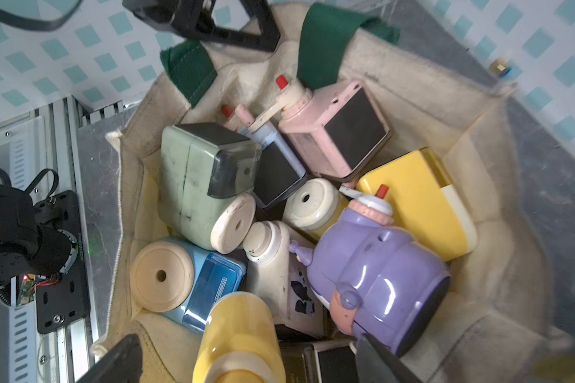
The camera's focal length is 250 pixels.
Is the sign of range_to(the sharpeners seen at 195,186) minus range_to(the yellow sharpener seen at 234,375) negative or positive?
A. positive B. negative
A.
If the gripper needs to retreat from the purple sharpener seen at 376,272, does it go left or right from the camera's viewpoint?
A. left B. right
A.
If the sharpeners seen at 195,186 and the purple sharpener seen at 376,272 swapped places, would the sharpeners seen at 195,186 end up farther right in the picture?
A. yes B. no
A.
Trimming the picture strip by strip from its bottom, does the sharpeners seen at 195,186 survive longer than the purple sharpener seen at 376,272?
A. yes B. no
A.
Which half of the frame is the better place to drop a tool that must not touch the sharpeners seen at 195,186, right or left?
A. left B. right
B.
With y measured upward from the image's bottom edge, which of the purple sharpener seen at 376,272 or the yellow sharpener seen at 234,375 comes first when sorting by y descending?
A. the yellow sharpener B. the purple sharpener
B.
